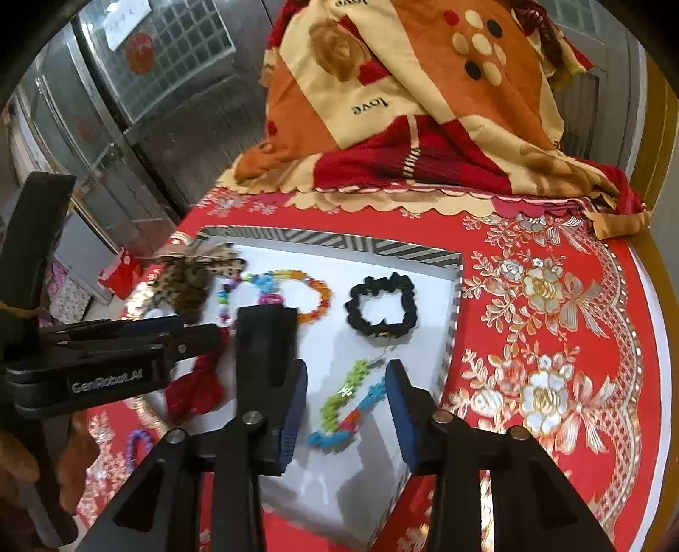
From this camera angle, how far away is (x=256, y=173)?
41.9cm

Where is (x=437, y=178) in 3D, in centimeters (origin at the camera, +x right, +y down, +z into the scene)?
(12.4, -16.0, 29.7)

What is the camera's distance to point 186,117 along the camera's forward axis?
583 millimetres

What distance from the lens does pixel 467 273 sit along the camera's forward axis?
9.02 inches

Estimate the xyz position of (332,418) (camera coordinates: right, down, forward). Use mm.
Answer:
(-7, 87, 181)

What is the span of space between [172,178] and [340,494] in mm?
1228

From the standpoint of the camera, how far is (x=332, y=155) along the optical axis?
0.342 m

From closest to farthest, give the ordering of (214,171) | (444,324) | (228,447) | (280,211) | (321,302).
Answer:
1. (228,447)
2. (444,324)
3. (321,302)
4. (280,211)
5. (214,171)

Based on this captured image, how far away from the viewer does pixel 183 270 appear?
281mm

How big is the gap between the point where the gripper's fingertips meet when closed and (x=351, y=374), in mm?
72

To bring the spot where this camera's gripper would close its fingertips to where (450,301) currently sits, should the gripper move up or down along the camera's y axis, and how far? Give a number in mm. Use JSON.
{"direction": "up", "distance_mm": 36}

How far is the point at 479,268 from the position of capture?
0.228 m

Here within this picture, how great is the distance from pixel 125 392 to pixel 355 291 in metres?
0.189

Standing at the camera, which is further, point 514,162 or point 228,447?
point 514,162

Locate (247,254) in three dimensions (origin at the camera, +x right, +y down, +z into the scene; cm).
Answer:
(-11.9, -5.9, 31.1)

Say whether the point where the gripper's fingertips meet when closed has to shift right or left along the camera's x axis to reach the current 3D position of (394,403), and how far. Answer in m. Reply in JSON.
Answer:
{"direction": "right", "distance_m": 0.021}

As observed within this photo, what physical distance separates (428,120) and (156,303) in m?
0.452

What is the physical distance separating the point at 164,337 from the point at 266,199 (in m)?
0.325

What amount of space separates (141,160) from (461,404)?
1.333 meters

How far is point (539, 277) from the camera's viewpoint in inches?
8.01

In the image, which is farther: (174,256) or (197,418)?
(174,256)

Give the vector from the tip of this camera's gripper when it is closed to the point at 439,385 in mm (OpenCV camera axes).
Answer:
(61, 18, 26)

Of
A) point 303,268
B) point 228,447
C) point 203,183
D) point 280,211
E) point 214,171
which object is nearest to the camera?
point 228,447

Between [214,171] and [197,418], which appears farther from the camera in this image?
[214,171]

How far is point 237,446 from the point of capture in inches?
2.54

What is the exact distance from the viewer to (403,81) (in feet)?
0.902

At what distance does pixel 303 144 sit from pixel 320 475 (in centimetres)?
44.3
